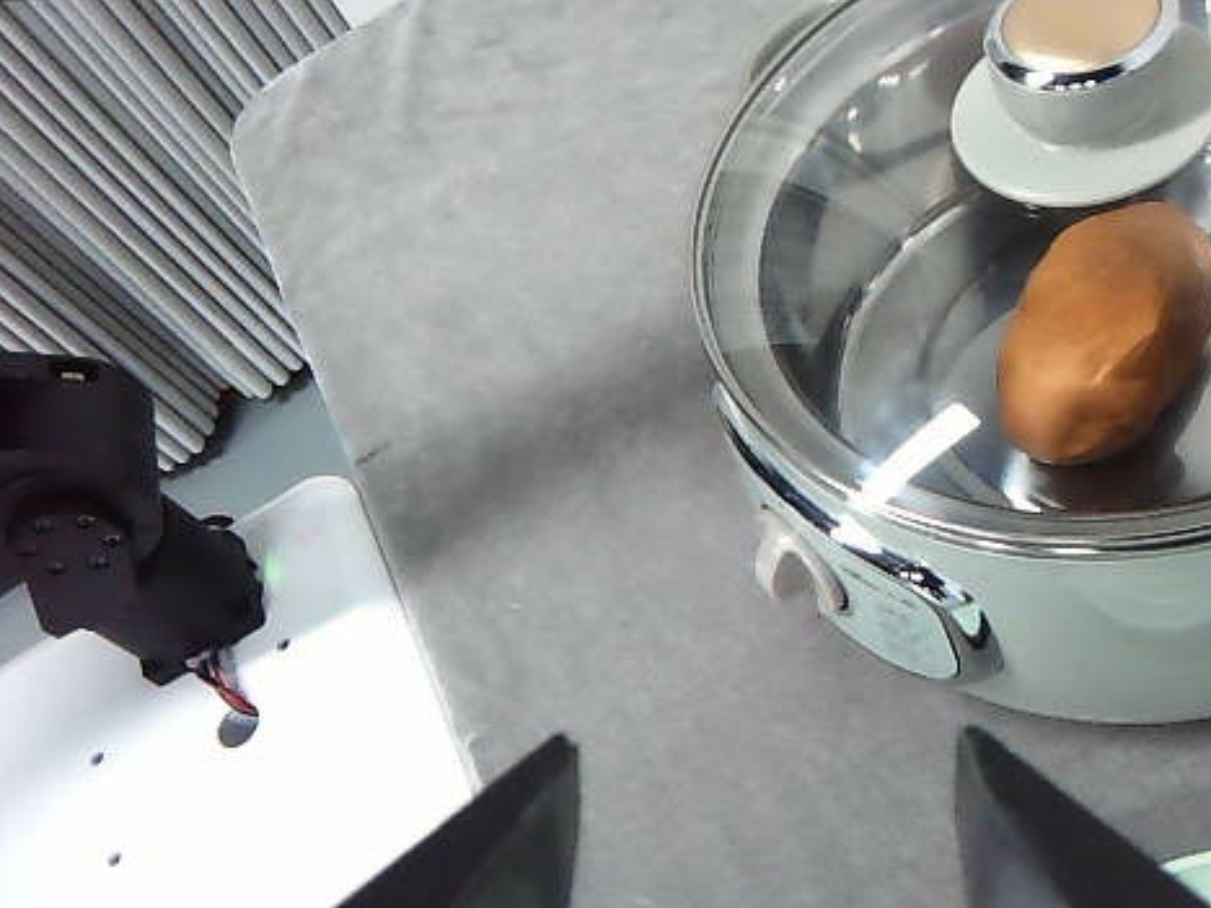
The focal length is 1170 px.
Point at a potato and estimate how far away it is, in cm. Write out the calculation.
Location: (1106, 329)
Opposite edges: (1020, 449), (1194, 220)
Apparent span = √((1194 - 1020)² + (449 - 220)²) = 288 px
Real span ≈ 9.0 cm
Distance = focal length × real span / apparent span = 1170 × 9.0 / 288 = 36.6 cm
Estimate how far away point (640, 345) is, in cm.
54.1
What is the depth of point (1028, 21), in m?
0.295
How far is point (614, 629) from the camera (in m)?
0.467
